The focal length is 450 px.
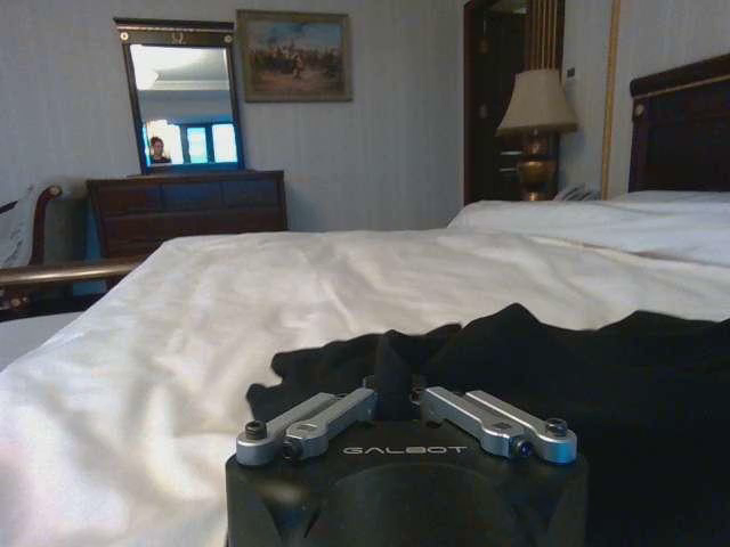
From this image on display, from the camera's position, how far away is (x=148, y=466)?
0.295 meters

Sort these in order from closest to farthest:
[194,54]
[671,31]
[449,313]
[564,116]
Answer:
[449,313] < [671,31] < [564,116] < [194,54]

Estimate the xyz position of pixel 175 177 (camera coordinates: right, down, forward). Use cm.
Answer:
(-118.7, -62.5, 276.8)

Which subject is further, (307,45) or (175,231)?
(307,45)

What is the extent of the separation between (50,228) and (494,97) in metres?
3.195

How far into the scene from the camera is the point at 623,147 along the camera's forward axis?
2237mm

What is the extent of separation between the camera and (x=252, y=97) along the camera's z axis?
3.249 m

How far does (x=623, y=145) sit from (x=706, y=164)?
471 mm

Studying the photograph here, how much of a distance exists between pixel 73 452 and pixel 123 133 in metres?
3.311

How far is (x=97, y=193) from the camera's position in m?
2.664

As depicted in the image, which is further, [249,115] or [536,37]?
[249,115]

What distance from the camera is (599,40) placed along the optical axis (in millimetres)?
2313

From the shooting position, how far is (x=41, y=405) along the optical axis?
378mm

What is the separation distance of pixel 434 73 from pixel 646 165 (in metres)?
2.057

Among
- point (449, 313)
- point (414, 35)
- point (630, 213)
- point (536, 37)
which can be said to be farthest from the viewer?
point (414, 35)

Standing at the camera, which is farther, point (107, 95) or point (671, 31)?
point (107, 95)

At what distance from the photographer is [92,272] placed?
1.408 meters

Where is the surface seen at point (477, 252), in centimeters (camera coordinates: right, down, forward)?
(24.3, -5.7, 99.7)

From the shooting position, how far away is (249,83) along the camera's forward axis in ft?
10.585

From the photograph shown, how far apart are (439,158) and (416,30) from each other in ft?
3.293

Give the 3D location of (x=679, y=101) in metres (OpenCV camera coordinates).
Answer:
(1.322, -0.749, 1.899)

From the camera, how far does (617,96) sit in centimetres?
223.8

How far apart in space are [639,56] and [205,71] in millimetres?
2632
